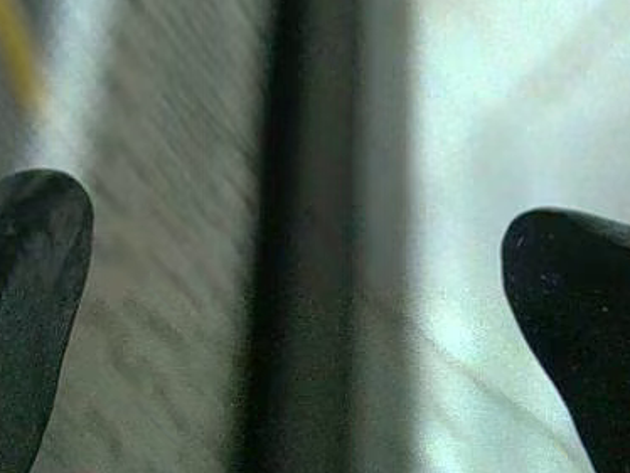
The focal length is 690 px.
Q1. 12 cm — is the point at (5, 330) closer than that to the camera?
A1. yes

Q2. What distance is the point at (423, 460) from the camera at?
A2. The camera is 54 cm from the point at (423, 460).

Q3. Please tell me the depth of the point at (10, 207) as seen from the camera.
A3. The point at (10, 207) sits about 8 cm away.

